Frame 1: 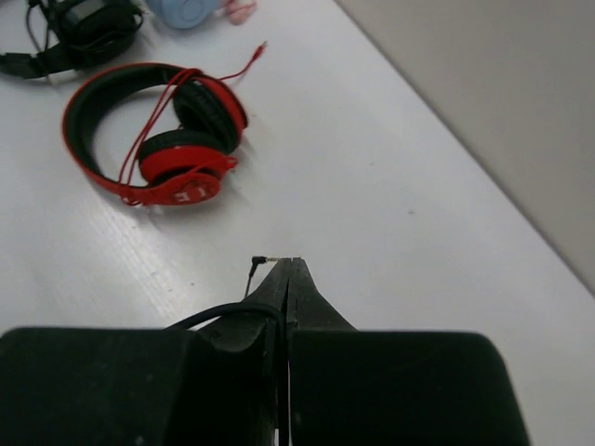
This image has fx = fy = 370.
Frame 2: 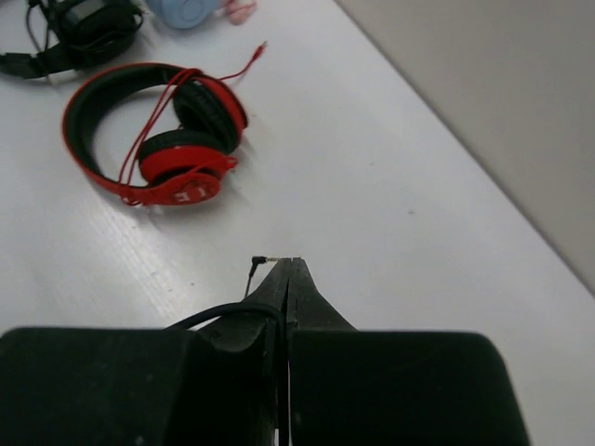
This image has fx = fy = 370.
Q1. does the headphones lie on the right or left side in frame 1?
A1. left

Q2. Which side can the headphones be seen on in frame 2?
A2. left

